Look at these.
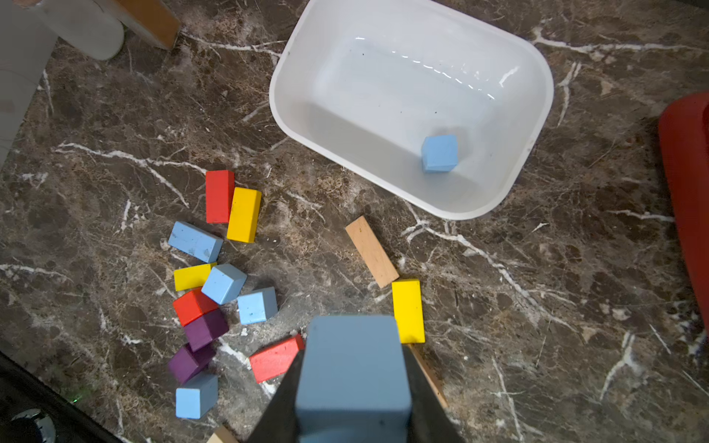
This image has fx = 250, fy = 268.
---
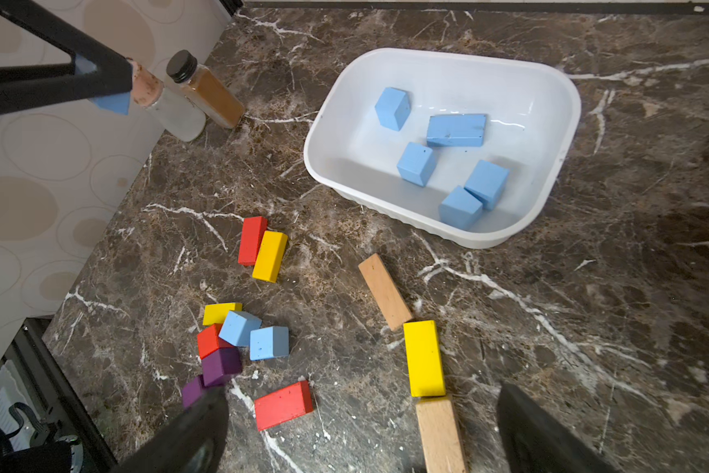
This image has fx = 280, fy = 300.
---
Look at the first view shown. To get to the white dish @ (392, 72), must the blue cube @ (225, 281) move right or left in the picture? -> Right
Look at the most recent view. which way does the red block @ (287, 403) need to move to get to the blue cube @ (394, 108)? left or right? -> Right
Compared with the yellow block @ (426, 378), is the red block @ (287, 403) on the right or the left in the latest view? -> Left
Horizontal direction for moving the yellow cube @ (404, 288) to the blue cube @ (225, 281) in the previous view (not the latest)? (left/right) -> Left
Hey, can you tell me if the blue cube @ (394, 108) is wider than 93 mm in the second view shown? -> Nope
